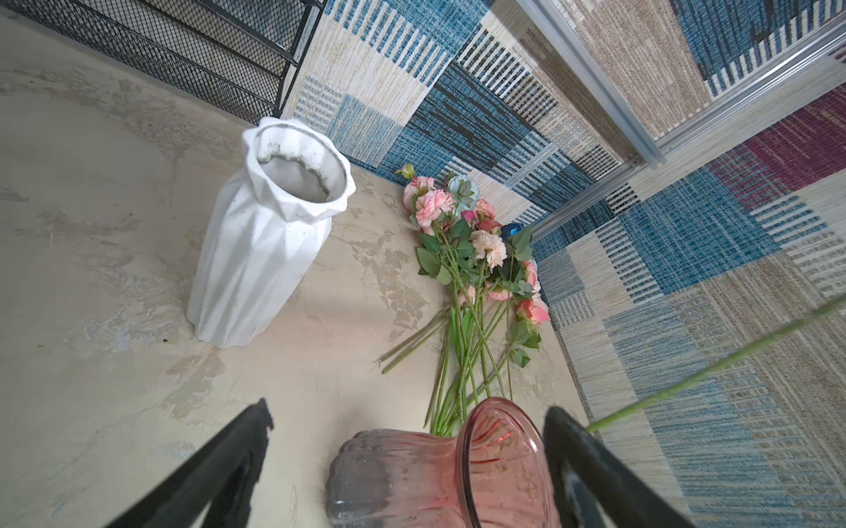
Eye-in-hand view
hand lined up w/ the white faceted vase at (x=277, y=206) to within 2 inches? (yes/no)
no
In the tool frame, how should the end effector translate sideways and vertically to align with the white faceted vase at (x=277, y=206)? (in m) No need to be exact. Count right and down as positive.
(-0.07, -0.04)
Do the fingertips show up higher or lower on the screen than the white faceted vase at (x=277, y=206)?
lower
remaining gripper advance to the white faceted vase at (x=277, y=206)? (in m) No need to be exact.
0.10
